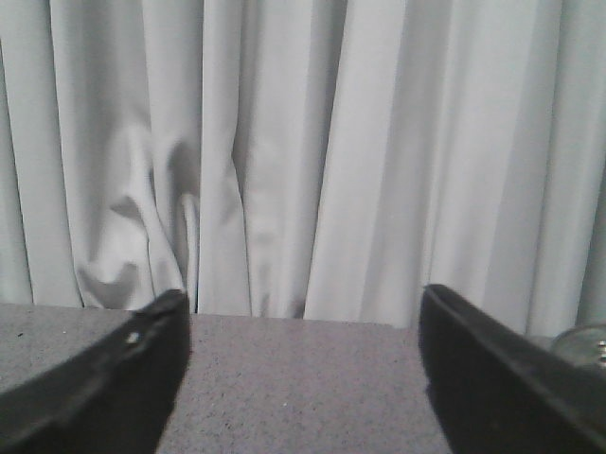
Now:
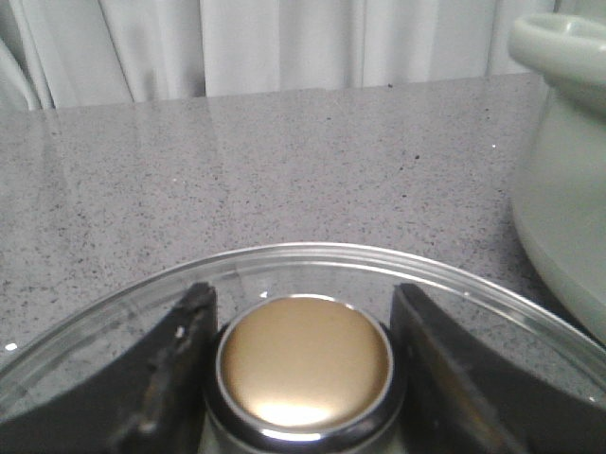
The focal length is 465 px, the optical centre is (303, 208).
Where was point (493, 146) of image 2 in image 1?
hidden
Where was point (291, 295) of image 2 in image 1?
out of view
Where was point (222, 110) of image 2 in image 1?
[315, 335]
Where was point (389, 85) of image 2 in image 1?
hidden
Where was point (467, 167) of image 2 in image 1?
hidden
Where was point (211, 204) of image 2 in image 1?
[310, 432]
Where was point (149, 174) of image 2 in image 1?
[267, 394]
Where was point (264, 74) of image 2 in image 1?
[349, 309]
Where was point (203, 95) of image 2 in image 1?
[301, 317]
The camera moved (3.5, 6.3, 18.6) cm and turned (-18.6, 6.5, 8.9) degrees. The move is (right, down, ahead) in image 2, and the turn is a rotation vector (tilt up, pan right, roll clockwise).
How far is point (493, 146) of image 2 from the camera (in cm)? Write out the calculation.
Same point in image 1: hidden, so can't triangulate
Depth: about 38.1 cm
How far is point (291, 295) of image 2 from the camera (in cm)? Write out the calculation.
Same point in image 1: out of view, so can't triangulate
Depth: about 12.0 cm
